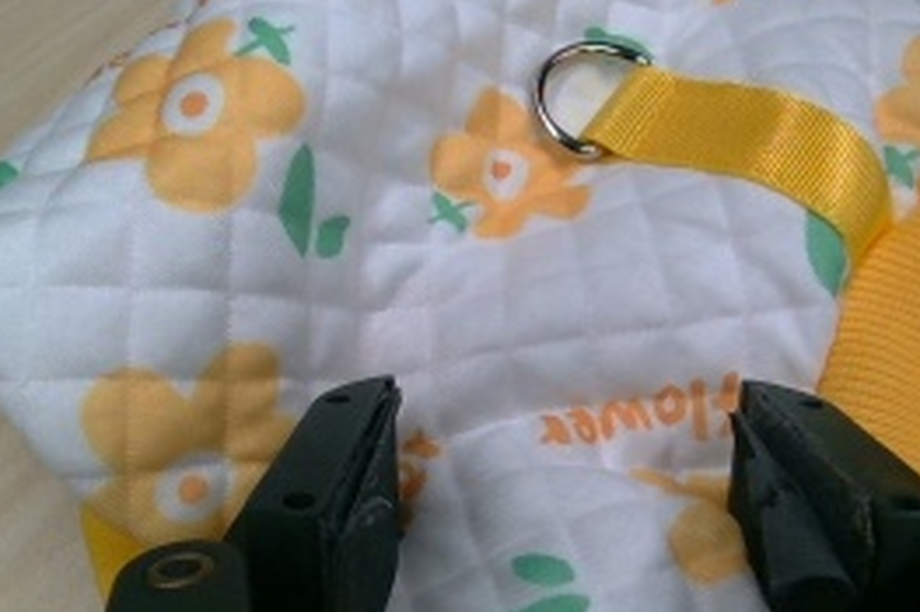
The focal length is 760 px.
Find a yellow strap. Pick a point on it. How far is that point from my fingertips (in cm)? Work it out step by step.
Where the fingertips would meet: pixel (568, 452), depth ≈ 11.4 cm
Yellow strap: pixel (746, 131), depth ≈ 10.9 cm
Forward = object depth − fingertip depth = 10.9 − 11.4 = -0.5 cm
Right of the fingertips ≈ 2.5 cm
Down from the fingertips ≈ -4.6 cm
Straight-line distance = √(forward² + right² + down²) = √((-0.5)² + 2.5² + (-4.6)²) = 5.3 cm
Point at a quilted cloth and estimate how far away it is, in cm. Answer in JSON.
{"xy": [288, 218], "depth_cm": 10.9}
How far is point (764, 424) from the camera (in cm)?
8.9
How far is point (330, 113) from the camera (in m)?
0.11
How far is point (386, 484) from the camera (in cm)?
9.0
